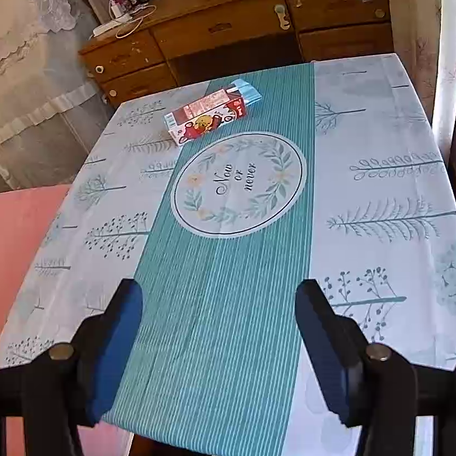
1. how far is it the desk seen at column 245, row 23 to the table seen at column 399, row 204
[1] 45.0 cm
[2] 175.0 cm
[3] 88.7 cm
3
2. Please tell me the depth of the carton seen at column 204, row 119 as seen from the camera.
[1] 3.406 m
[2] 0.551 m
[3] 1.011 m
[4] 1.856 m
2
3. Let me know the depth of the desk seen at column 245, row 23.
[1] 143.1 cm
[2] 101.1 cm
2
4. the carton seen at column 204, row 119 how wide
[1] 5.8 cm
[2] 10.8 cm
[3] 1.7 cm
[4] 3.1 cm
1
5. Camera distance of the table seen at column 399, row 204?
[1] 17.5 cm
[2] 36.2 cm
2
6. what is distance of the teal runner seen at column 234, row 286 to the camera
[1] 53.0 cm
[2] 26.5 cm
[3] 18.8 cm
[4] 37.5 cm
4
